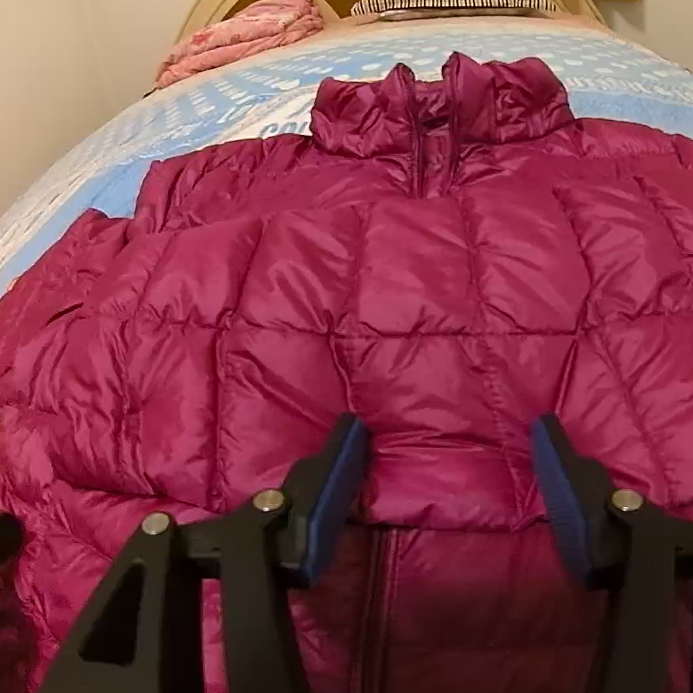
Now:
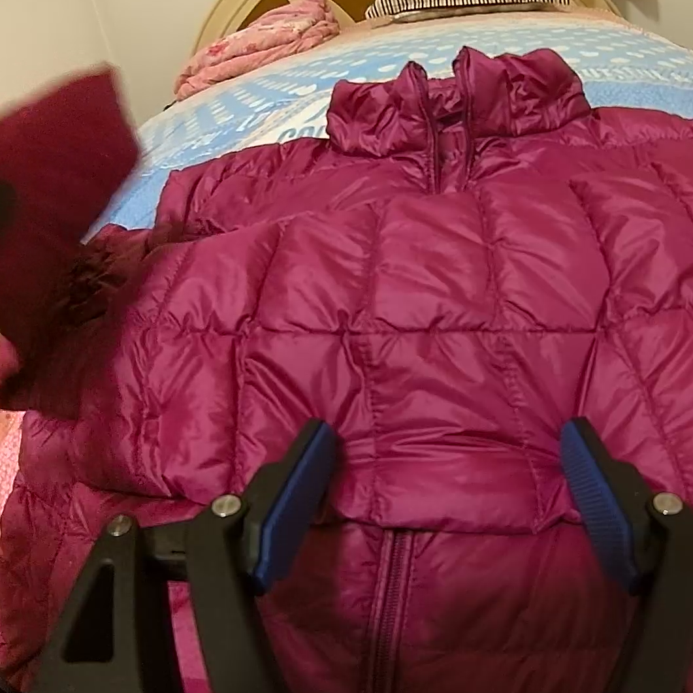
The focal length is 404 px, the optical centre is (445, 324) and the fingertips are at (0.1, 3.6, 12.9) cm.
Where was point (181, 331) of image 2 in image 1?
[161, 323]
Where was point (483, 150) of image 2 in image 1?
[467, 156]
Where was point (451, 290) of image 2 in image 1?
[434, 293]
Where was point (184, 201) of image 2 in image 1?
[165, 193]
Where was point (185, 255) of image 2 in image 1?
[166, 246]
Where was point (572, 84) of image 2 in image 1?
[557, 94]
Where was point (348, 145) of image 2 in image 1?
[332, 144]
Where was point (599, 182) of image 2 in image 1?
[581, 190]
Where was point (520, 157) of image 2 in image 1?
[503, 165]
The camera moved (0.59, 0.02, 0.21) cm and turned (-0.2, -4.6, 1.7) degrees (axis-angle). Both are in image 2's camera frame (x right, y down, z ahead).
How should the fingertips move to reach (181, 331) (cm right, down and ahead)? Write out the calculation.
In image 1: (161, 323)
Lens distortion: too large to triangulate
Depth by eye ≈ 13.2 cm
Right of the camera ≈ -10.2 cm
Down from the camera ≈ 0.3 cm
Offset = (right, down, depth) − fingertips = (-10.2, 0.3, 13.2) − (0.1, 3.6, 12.9) = (-10.3, -3.3, 0.3) cm
Between the fingers? no
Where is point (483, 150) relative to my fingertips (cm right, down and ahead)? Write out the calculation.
In image 1: (467, 156)
Lens distortion: too large to triangulate
Depth by eye ≈ 21.6 cm
Right of the camera ≈ 2.1 cm
Down from the camera ≈ -10.0 cm
Offset = (right, down, depth) − fingertips = (2.1, -10.0, 21.6) − (0.1, 3.6, 12.9) = (2.0, -13.6, 8.7) cm
Between the fingers? no
